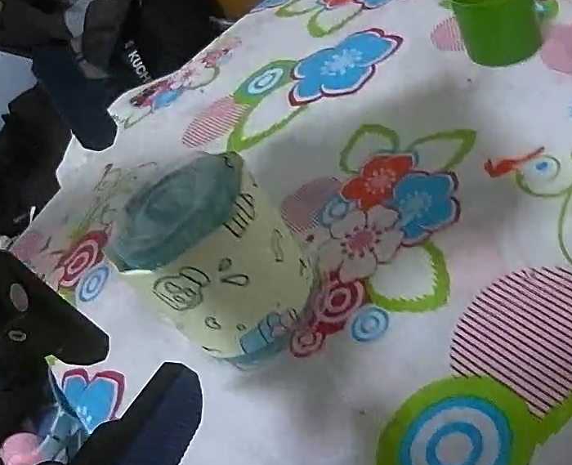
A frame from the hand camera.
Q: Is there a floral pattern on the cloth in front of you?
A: Yes, it has colorful flowers.
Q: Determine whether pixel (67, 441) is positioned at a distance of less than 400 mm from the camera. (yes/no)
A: no
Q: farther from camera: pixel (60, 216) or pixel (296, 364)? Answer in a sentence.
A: When pixel (60, 216) and pixel (296, 364) are compared by camera distance, the farther is pixel (60, 216).
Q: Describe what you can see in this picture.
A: A pale yellow container with a bluish-green lid and printed drawings sits on a white cloth with colorful flowers and circles, with a green cup near the top edge and dark gripper parts at the left.
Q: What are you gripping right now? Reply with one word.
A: Nothing
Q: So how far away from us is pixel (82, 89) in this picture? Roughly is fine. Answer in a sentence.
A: The depth at pixel (82, 89) is 188 mm.
